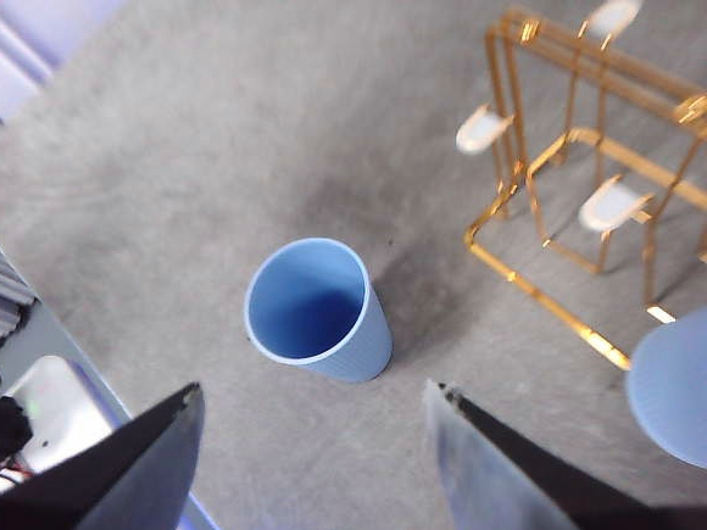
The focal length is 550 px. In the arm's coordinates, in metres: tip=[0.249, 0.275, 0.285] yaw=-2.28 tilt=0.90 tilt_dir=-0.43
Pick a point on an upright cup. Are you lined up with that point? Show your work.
Upright cup: pixel (315, 311)
Where the gripper would land if lowered vertically: (457, 512)
Error right in the picture ≈ -0.087 m
Error up in the picture ≈ 0.140 m
Picture right, in the arm's axes = (cos(yaw), sin(yaw)) = (cos(-2.28), sin(-2.28)) = (-0.651, -0.759)
Picture up, in the arm's axes = (-sin(yaw), cos(yaw)) = (0.759, -0.651)
Move = error right × picture right + error up × picture up = -0.087 × (-0.651, -0.759) + 0.140 × (0.759, -0.651) = (0.163, -0.025) m
New position = tip + move = (0.249, 0.275) + (0.163, -0.025) = (0.412, 0.250) m
Length of the move = √(0.163² + (-0.025)²) = 0.165 m
Lined up (within 0.02 m)? 0.165 ≥ 0.02, so no
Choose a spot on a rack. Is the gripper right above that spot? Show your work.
Rack: pixel (614, 206)
Where the gripper would land if lowered vertically: (457, 512)
Error right in the picture ≈ 0.101 m
Error up in the picture ≈ 0.116 m
Picture right, in the arm's axes = (cos(yaw), sin(yaw)) = (cos(-2.28), sin(-2.28)) = (-0.651, -0.759)
Picture up, in the arm's axes = (-sin(yaw), cos(yaw)) = (0.759, -0.651)
Move = error right × picture right + error up × picture up = 0.101 × (-0.651, -0.759) + 0.116 × (0.759, -0.651) = (0.022, -0.152) m
New position = tip + move = (0.249, 0.275) + (0.022, -0.152) = (0.271, 0.123) m
Length of the move = √(0.022² + (-0.152)²) = 0.154 m
Lined up (within 0.02 m)? 0.154 ≥ 0.02, so no
